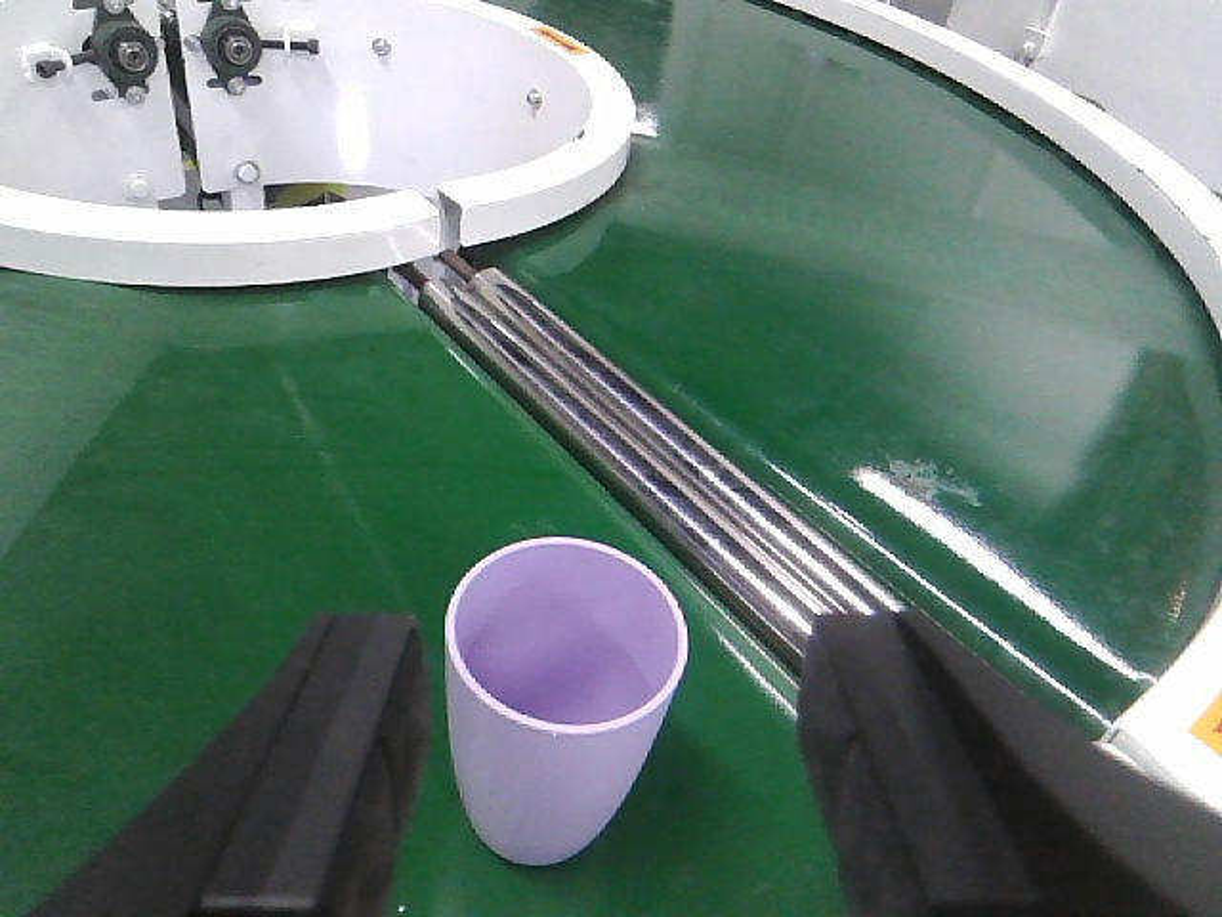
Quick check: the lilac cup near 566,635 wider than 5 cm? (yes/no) yes
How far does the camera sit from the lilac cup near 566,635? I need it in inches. Its depth is about 14.0 in.
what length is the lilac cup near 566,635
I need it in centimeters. Best guess, 11.4 cm.
